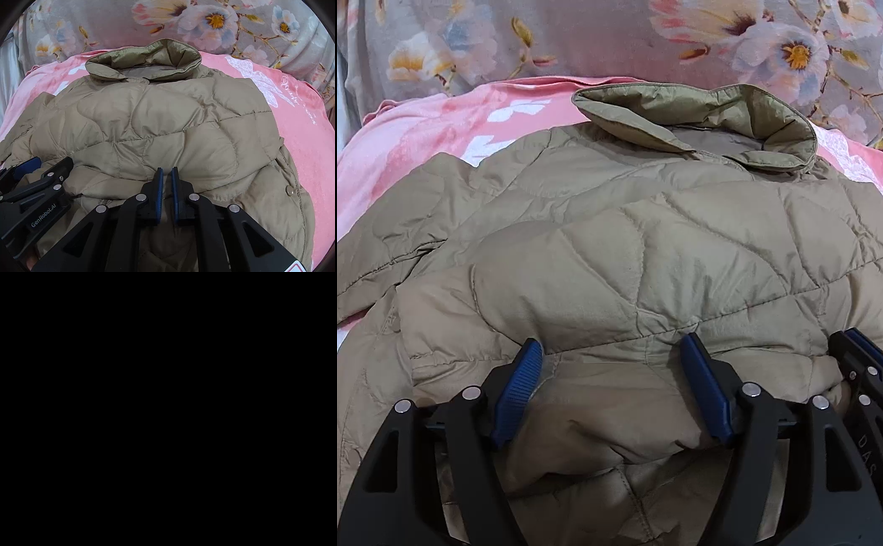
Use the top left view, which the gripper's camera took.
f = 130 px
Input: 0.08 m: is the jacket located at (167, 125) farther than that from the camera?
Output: Yes
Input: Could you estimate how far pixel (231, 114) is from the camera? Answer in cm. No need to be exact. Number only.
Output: 14
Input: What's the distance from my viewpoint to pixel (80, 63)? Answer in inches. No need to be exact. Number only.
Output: 15
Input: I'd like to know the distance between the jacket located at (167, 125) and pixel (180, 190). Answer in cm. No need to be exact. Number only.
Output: 7
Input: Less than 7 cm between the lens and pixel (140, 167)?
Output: No
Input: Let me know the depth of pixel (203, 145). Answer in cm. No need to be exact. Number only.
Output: 12
